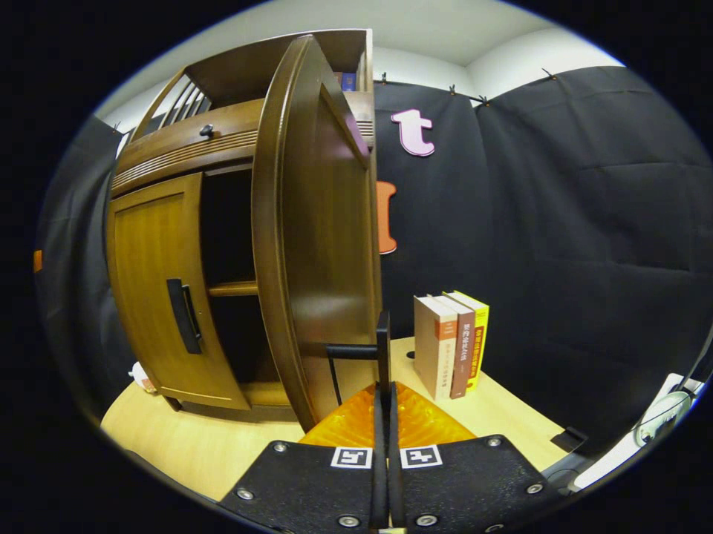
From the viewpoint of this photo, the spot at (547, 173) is 0.684 m away.
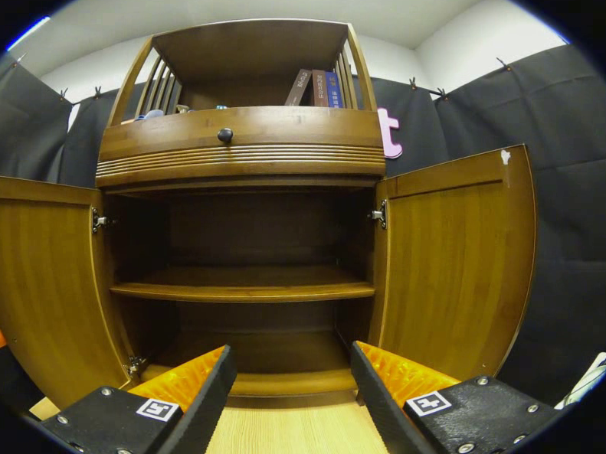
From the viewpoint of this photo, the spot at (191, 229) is 0.776 m away.
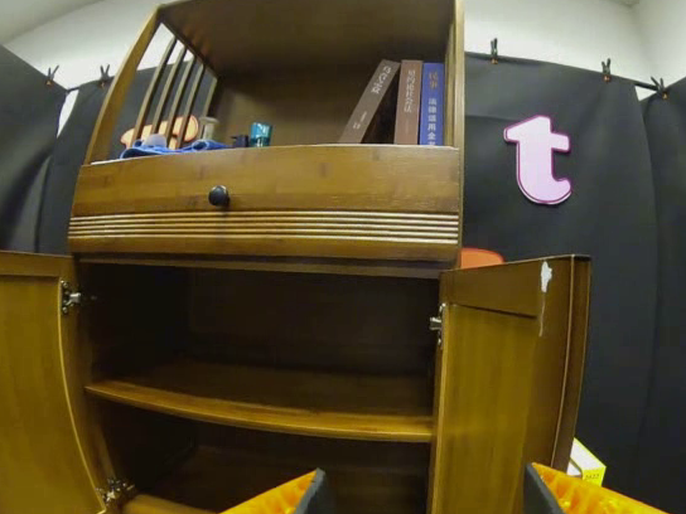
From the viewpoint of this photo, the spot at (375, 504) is 0.655 m away.
